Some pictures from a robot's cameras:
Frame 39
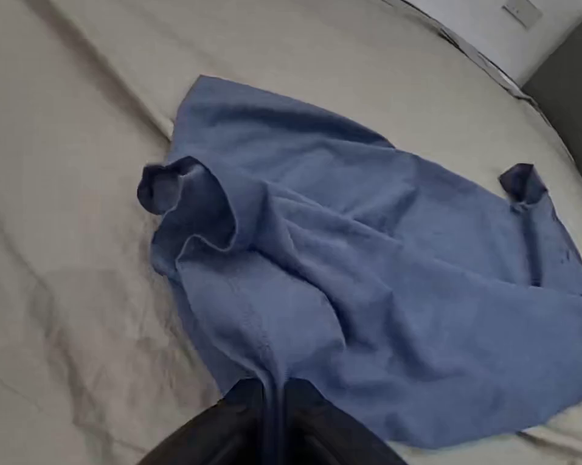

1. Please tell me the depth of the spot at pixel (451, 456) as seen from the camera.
Estimated at 199 millimeters.
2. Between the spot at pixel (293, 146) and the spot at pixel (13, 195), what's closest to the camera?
The spot at pixel (13, 195), I think.
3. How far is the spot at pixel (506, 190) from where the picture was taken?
Roughly 466 millimeters.
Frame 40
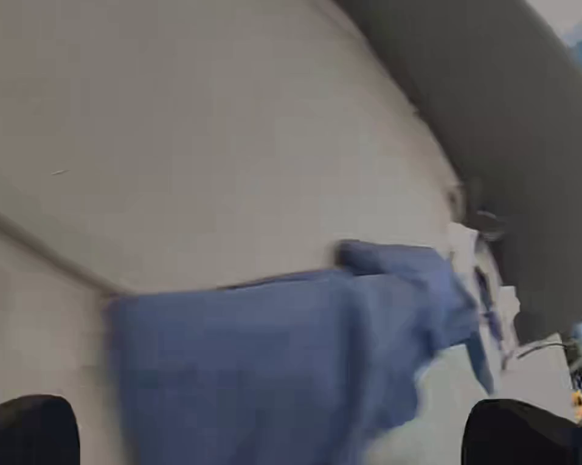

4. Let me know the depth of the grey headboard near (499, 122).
About 797 millimeters from the camera.
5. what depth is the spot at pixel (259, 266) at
The spot at pixel (259, 266) sits about 252 millimeters away.
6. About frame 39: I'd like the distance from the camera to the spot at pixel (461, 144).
It's about 478 millimeters away.
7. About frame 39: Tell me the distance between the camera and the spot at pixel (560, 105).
It's 1024 millimeters away.
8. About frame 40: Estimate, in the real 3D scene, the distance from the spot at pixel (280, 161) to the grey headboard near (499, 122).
That's roughly 771 millimeters.
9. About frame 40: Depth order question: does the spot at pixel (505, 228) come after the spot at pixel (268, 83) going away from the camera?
Yes.
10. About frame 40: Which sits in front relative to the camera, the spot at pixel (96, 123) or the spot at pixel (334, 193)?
The spot at pixel (96, 123) is closer to the camera.
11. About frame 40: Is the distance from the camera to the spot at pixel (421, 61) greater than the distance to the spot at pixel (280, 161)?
Yes.
